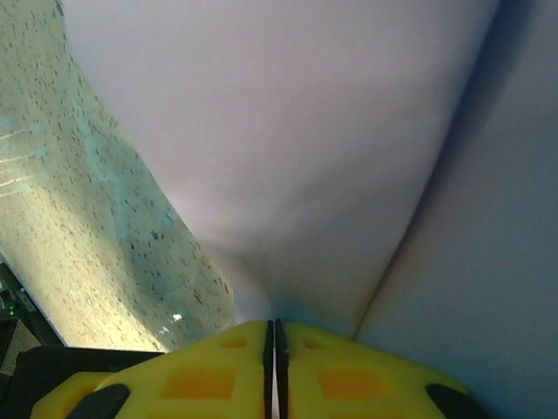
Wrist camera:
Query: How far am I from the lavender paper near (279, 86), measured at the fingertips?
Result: 56 mm
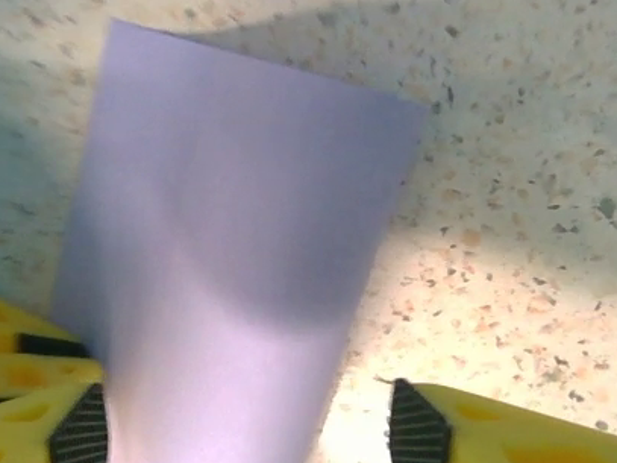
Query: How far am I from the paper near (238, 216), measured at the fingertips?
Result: 65 mm
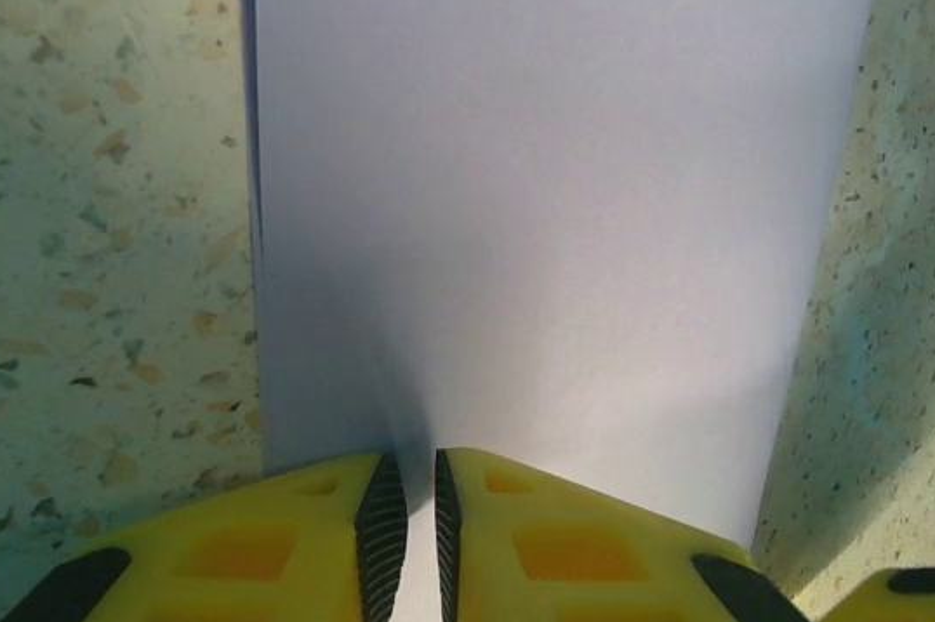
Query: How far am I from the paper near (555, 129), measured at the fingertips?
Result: 52 mm
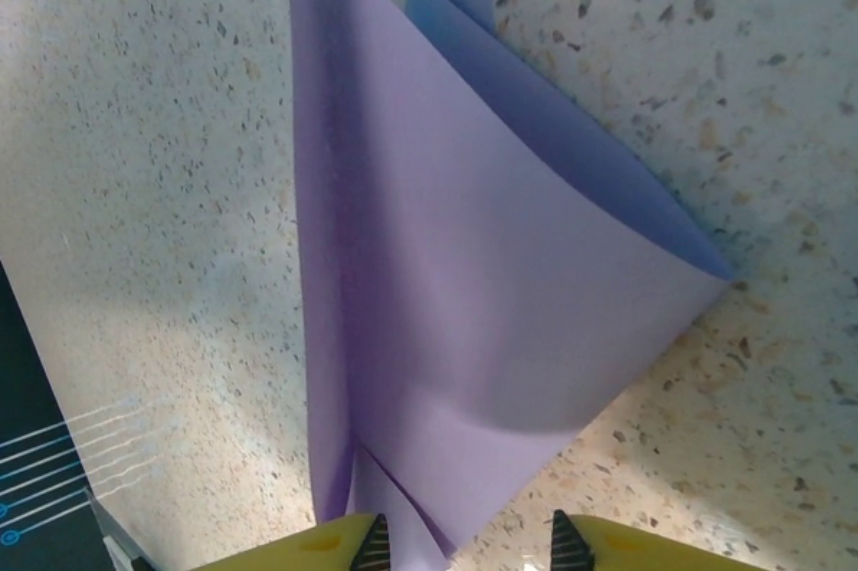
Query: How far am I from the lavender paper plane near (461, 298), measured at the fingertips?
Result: 49 mm
